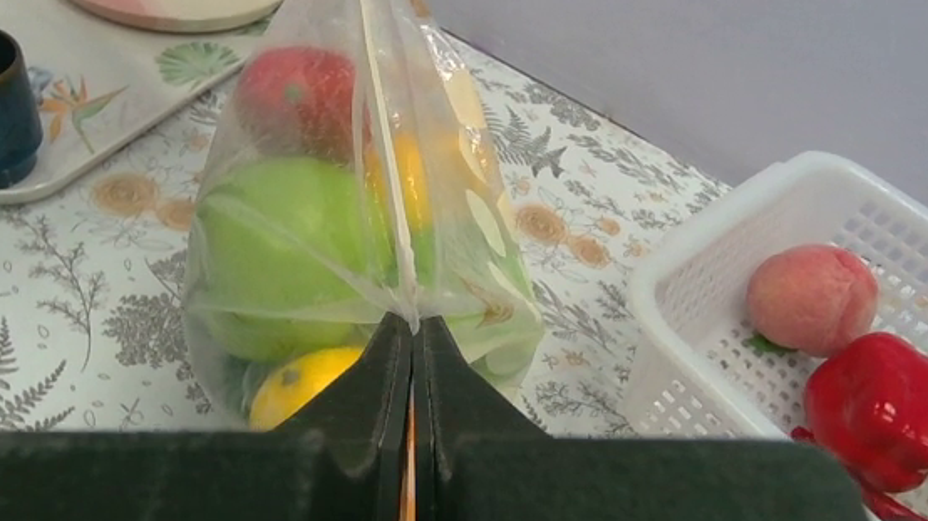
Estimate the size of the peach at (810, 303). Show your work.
Real span ≈ 6.9 cm
Endpoints: (796, 349), (829, 245)
Span in the image = sqrt((829 - 796)^2 + (349 - 245)^2) = 109 px
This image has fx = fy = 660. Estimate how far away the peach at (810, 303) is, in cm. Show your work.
Distance from the camera = focal length * real span / span in the image = 660 * 6.9 / 109 = 41.8 cm
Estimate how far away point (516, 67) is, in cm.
67.5
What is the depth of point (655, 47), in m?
0.591
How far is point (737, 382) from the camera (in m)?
0.421
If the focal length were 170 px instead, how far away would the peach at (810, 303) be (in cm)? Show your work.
Distance from the camera = focal length * real span / span in the image = 170 * 6.9 / 109 = 10.8 cm
